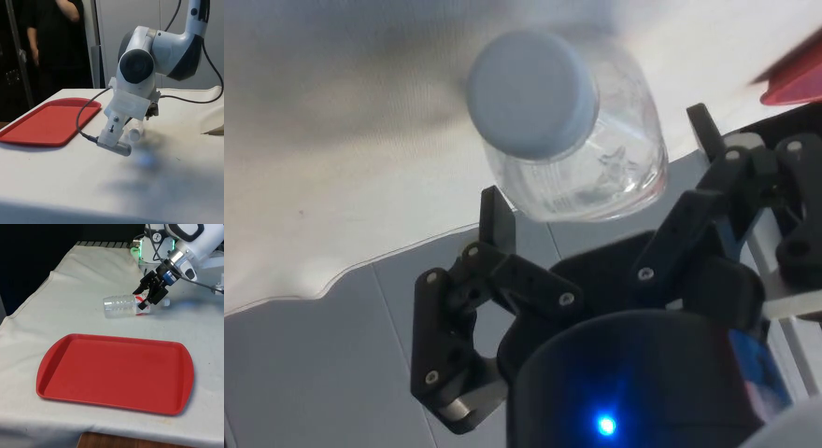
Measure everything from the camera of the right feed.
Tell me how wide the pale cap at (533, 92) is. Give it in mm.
32 millimeters.
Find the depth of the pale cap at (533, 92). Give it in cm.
14.2 centimeters.
